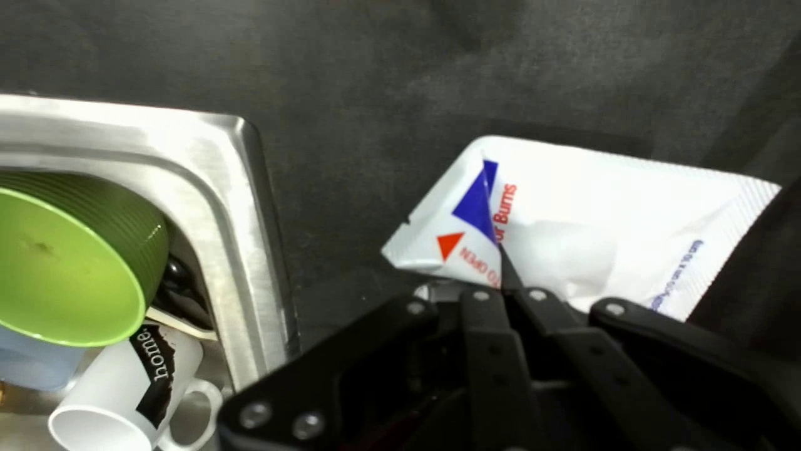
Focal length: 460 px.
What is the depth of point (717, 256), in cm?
16.0
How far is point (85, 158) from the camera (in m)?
0.189
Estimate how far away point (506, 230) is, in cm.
16.0
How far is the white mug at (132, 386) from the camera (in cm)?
40.1
